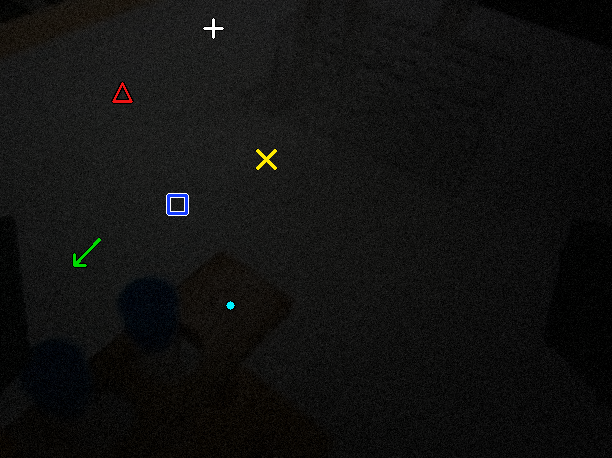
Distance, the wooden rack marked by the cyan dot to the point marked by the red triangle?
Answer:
about 0.29m
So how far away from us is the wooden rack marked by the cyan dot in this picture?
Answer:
about 0.19m
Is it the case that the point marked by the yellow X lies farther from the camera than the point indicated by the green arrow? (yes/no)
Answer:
yes
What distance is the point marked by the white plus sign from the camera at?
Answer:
about 0.51m
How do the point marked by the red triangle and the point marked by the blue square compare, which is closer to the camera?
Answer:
the point marked by the blue square
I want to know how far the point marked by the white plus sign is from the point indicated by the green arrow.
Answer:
about 0.31m
